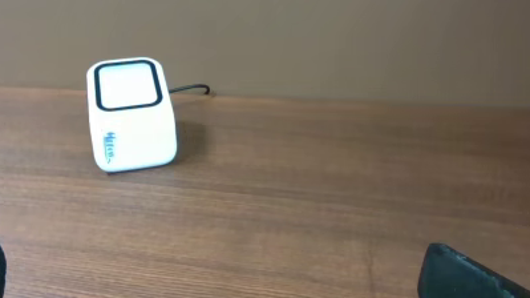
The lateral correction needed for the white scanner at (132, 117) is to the left.
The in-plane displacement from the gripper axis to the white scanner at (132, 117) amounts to 3.5 in to the left and 5.2 in down.
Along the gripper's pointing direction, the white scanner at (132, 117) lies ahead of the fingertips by 13.5 in.
